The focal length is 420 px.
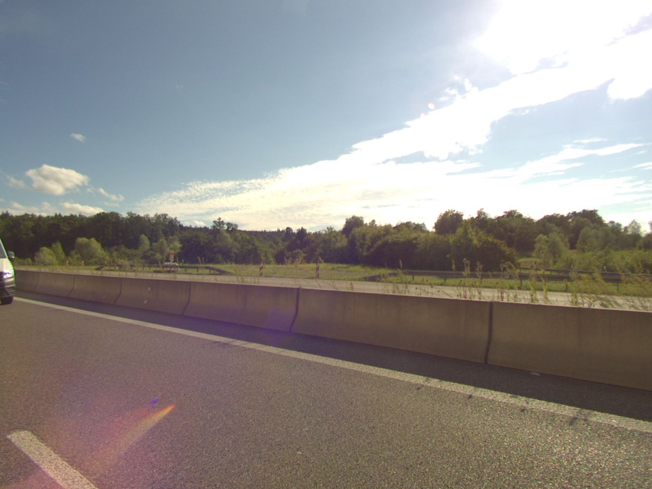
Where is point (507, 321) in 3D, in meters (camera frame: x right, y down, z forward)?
(2.40, 1.00, 5.85)

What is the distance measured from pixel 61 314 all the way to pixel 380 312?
8.52 metres

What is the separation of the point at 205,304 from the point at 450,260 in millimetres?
35120

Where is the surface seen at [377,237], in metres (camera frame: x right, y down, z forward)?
(6.67, -0.96, 55.60)

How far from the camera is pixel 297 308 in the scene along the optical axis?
8.08 meters

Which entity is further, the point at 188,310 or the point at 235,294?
the point at 188,310

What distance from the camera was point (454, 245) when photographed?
37.6 m

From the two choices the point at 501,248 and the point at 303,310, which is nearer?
the point at 303,310

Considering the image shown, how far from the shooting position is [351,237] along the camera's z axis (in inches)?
2343

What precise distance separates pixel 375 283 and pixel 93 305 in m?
17.9

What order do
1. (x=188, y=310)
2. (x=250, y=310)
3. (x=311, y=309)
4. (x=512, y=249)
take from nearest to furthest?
(x=311, y=309) → (x=250, y=310) → (x=188, y=310) → (x=512, y=249)

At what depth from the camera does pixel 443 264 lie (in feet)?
133

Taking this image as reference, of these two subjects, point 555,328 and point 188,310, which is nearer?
point 555,328

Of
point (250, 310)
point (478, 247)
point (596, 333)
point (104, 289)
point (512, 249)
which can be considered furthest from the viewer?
point (512, 249)

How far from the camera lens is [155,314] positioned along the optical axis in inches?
407

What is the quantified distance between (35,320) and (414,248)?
130 ft

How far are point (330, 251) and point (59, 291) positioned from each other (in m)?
55.5

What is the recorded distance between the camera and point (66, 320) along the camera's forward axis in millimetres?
9604

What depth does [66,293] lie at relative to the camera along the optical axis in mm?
14537

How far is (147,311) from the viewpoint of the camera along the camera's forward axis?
1091cm

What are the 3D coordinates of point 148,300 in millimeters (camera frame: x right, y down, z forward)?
(-4794, 1485, 11155)

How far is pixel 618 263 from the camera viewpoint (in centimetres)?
4758

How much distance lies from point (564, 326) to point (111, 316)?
31.0ft
